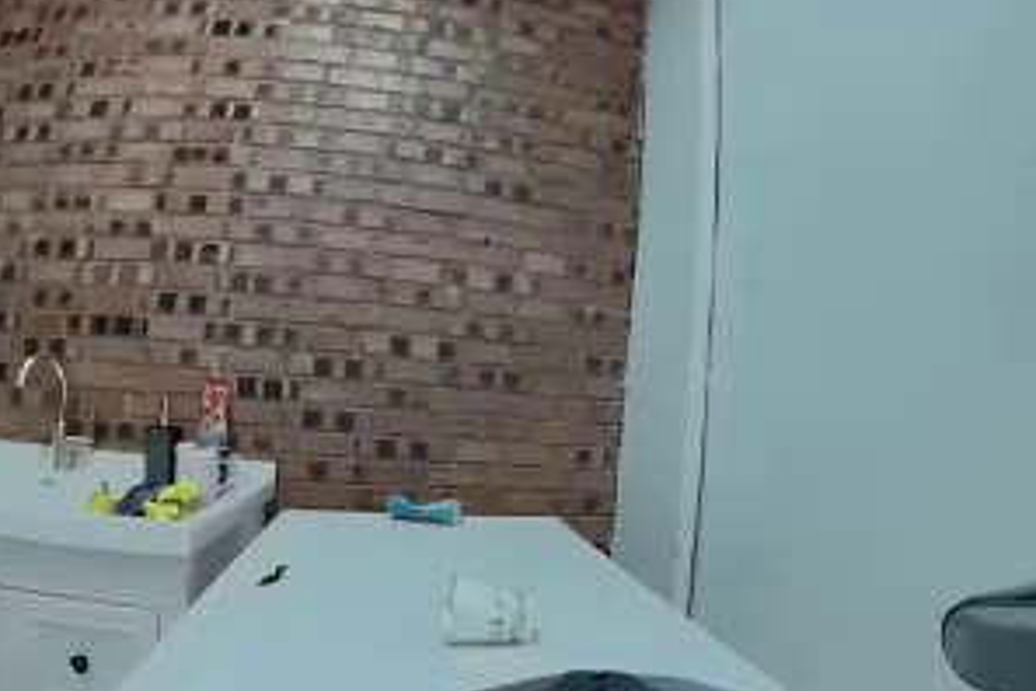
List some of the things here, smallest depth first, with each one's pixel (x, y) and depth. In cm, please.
1. white cup: [476, 612]; 50.4 cm
2. white cup: [204, 465]; 88.9 cm

